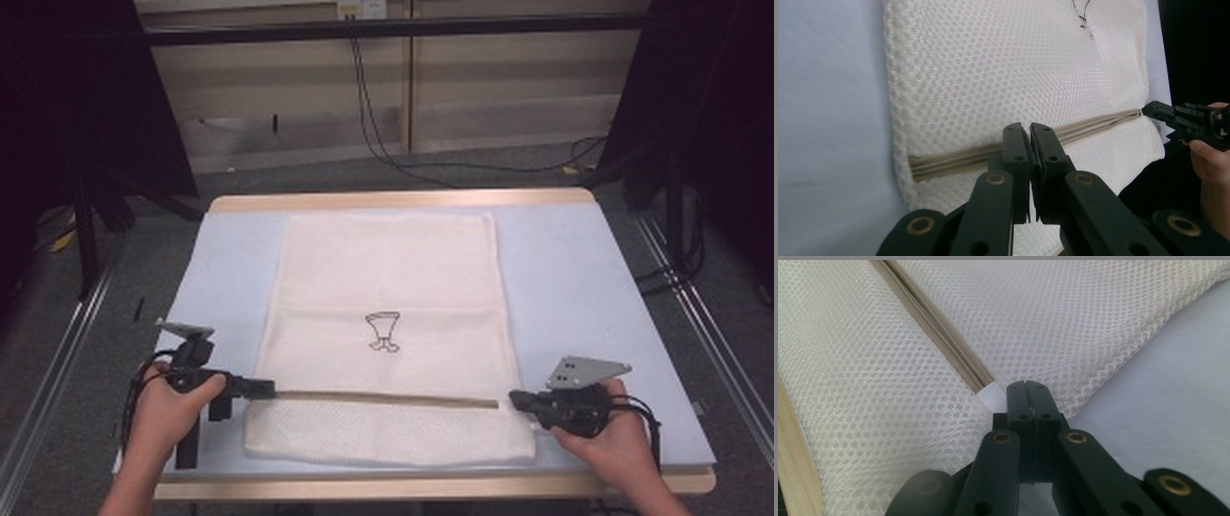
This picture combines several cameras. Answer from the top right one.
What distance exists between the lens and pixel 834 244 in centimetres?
9.2

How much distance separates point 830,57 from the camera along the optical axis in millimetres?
92

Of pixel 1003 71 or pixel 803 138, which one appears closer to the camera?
pixel 803 138

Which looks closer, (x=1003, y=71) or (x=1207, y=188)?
(x=1003, y=71)

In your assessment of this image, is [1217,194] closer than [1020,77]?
No

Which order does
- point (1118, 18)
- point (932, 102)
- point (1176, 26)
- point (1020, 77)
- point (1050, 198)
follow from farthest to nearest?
point (1176, 26) → point (1118, 18) → point (1020, 77) → point (932, 102) → point (1050, 198)

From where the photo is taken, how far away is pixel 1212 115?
1.156ft

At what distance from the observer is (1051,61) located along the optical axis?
0.644 feet

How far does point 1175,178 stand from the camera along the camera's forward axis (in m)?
0.45

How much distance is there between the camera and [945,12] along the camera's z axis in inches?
5.13

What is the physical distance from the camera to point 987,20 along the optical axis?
5.92 inches

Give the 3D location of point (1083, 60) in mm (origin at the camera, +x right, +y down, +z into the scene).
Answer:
(81, -69, 235)

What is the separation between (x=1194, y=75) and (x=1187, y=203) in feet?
0.97

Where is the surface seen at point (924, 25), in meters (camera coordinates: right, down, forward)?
(-0.042, -0.054, 0.121)

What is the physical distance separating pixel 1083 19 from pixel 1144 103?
0.20 m

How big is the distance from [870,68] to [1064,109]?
146 mm

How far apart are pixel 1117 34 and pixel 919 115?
296 mm

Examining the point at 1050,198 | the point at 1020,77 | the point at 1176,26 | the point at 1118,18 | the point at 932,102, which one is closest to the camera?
the point at 1050,198

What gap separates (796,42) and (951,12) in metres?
0.07

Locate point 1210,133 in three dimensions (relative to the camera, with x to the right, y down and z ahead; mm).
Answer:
(308, 7, 343)

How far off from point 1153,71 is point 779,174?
523 millimetres

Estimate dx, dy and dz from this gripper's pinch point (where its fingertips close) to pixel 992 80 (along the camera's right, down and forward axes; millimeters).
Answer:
(-17, -37, 31)

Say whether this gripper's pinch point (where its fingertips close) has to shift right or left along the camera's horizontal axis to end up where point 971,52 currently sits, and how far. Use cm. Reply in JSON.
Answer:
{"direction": "left", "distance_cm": 2.9}

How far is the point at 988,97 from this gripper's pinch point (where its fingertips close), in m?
0.04

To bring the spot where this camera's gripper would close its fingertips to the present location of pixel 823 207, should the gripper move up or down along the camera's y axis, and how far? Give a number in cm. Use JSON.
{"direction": "down", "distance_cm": 2.4}

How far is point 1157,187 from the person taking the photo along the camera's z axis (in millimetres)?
467

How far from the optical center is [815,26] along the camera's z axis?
3.50 inches
